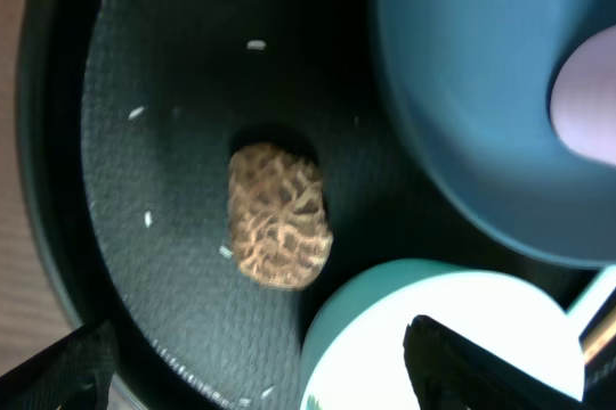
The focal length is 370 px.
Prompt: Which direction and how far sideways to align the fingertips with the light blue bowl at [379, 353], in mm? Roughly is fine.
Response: 60 mm to the right

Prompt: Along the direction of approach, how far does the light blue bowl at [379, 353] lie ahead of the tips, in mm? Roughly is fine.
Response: 63 mm

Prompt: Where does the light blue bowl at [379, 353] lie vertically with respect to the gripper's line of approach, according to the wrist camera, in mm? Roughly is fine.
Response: 76 mm down

